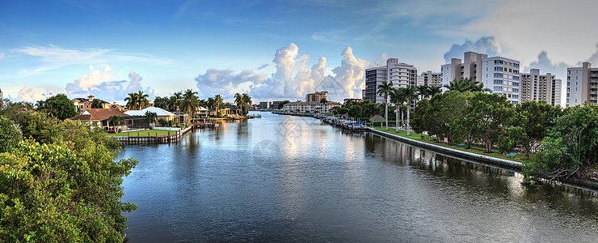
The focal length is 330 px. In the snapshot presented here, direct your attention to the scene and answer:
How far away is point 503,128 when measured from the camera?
40.6 metres

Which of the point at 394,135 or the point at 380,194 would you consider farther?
the point at 394,135

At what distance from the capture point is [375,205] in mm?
23375

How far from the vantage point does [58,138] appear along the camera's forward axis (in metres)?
21.6

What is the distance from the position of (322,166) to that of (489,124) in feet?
71.5

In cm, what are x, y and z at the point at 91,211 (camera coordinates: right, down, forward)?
(-839, 365, 1354)

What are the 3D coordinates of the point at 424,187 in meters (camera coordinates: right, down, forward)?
(10.66, 5.59, 28.39)

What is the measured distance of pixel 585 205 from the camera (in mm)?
23141

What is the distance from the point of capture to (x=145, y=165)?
36.7 m

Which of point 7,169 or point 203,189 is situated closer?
point 7,169

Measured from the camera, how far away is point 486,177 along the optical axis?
31.9 meters

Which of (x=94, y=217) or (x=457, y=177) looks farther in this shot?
(x=457, y=177)

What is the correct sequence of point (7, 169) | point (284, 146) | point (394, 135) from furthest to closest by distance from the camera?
1. point (394, 135)
2. point (284, 146)
3. point (7, 169)

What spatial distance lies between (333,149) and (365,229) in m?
34.3

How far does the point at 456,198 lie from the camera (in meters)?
25.0

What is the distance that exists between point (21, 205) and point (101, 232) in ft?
10.2

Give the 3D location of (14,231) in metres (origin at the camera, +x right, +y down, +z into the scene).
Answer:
(-9.83, 3.79, 11.58)

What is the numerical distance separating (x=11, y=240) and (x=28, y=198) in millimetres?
1434

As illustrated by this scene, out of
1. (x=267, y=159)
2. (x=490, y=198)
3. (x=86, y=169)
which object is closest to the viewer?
(x=86, y=169)

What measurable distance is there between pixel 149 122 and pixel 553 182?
73.7 m

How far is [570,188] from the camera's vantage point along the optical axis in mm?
27484

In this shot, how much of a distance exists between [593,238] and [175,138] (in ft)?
199

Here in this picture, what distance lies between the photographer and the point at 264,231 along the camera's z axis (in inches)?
738
